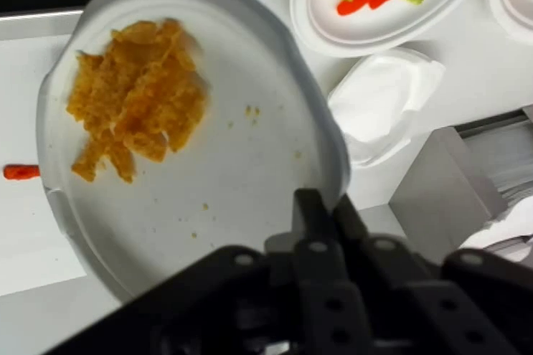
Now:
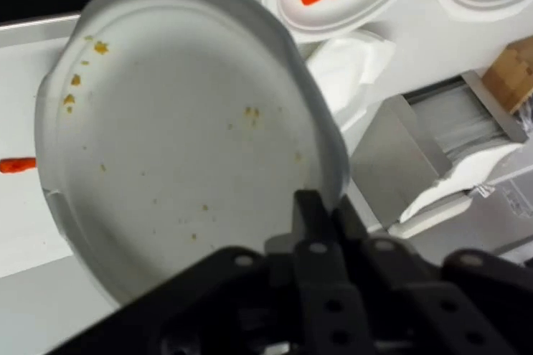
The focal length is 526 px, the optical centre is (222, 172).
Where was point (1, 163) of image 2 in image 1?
[6, 168]
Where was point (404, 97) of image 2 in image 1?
[455, 129]
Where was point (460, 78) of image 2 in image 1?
[521, 112]
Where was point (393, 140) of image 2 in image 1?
[442, 175]
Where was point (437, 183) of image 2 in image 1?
[489, 225]
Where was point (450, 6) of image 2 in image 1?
[509, 26]
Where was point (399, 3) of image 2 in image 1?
[449, 19]
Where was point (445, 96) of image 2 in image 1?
[504, 131]
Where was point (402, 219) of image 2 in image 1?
hidden
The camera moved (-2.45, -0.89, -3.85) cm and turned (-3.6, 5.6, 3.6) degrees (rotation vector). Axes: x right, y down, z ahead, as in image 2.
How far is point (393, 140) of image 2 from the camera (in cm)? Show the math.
Match in image 1: (442, 175)
Lens distortion: small
With the camera's turn undone = (442, 175) rotated by (3.6, -5.6, -3.6) degrees = (383, 131)
Parallax in x = 383 - 393 = -10 px
Pixels from centre = 383 - 222 = 161 px
Depth = (focal length × move right - pixels from centre × move ahead) / parallax = (526 × (-2.45) - 161 × (-3.85)) / (-10) = (-1288.7 - (-619.85)) / (-10) = -668.85 / (-10) = 66.9 cm
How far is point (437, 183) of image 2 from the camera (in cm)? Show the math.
Match in image 1: (489, 225)
Lens distortion: small
With the camera's turn undone = (489, 225) rotated by (3.6, -5.6, -3.6) degrees = (428, 176)
Parallax in x = 428 - 437 = -9 px, too small to triangulate
Estimated depth ≈ 62.8 cm
